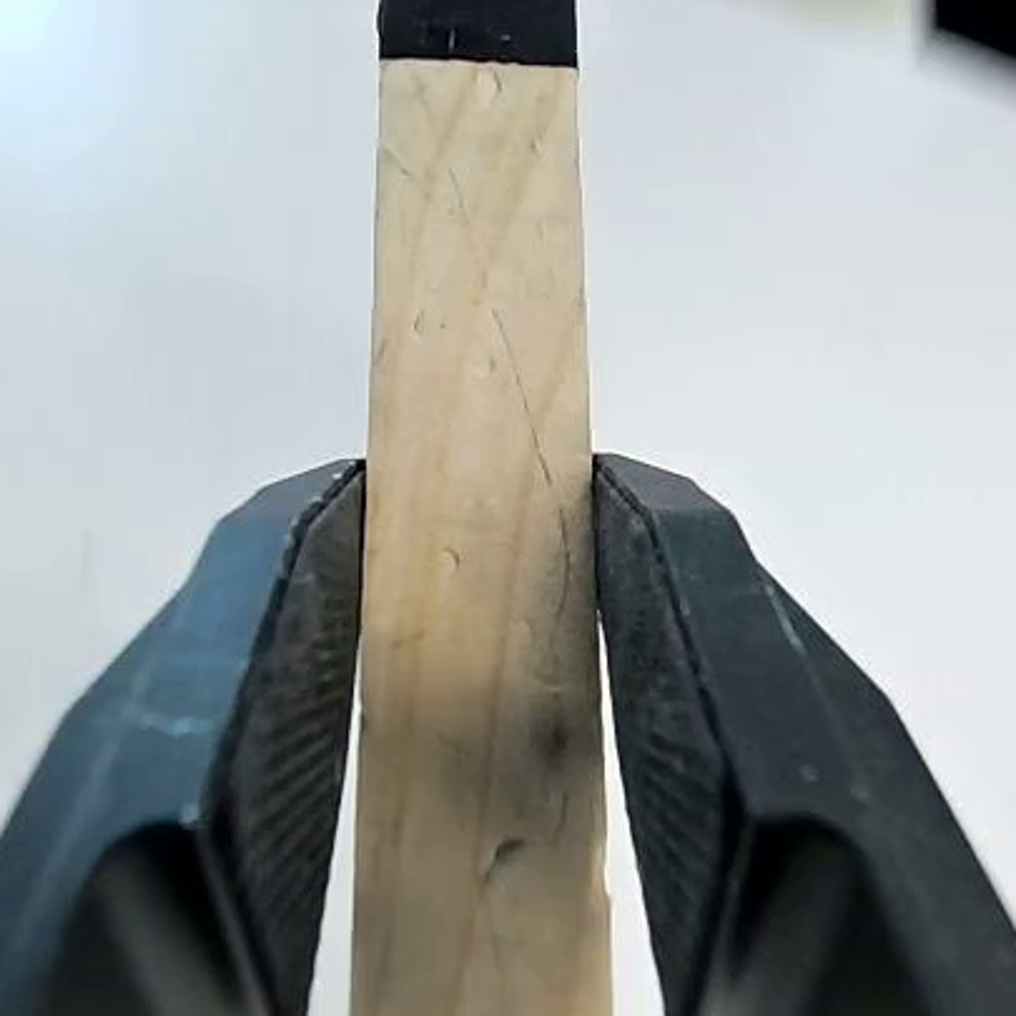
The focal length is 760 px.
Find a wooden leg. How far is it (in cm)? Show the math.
Location: (487, 405)
Opposite edges: (367, 476), (590, 476)
Size in pixels = 590 - 367 = 223 px
Physical size ≈ 2.8 cm
Distance = focal length · physical size / size in pixels = 760 · 2.8 / 223 = 9.5 cm
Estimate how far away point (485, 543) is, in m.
0.094
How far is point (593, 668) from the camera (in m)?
0.091
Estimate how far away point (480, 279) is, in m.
0.103
